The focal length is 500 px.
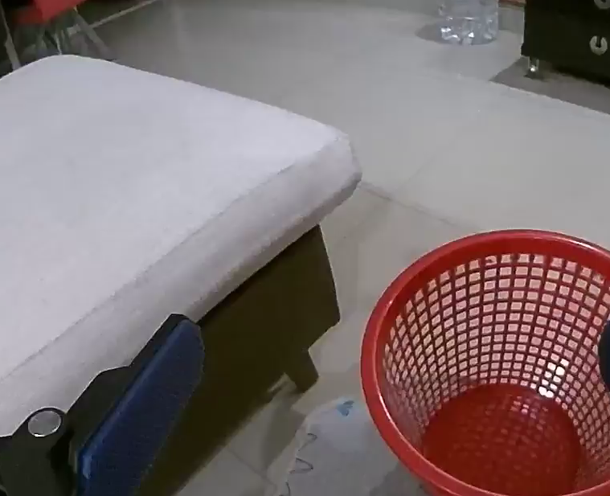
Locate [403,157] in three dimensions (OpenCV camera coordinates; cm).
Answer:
(23.4, -21.4, 115.4)

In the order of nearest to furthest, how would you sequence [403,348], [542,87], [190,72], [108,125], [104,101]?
1. [403,348]
2. [108,125]
3. [104,101]
4. [542,87]
5. [190,72]

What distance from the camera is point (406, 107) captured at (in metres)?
1.336

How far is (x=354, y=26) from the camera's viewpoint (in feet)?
6.318

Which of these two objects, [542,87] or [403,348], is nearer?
[403,348]

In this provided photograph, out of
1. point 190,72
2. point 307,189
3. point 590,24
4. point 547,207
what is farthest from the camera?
point 190,72

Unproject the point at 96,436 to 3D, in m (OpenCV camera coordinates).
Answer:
(-0.036, 0.032, 0.075)

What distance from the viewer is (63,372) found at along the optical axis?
12.70 inches

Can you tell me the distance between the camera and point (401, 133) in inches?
48.86

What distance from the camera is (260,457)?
26.11 inches

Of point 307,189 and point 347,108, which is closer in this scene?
point 307,189

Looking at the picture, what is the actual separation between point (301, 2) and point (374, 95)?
1.232 metres

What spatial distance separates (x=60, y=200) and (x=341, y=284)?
557 mm

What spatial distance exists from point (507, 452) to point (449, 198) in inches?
27.73

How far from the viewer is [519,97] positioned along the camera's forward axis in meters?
1.282

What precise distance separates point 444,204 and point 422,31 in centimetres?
108.8

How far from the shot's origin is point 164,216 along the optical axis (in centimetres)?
40.3

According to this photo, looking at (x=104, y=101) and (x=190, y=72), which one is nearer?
(x=104, y=101)

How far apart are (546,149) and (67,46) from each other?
226.3 centimetres

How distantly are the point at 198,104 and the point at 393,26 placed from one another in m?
1.582

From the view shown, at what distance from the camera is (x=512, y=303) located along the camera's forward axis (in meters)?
0.369

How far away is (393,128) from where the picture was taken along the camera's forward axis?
126.3cm

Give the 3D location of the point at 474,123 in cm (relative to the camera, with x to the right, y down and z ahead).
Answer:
(44.2, -32.5, 121.9)
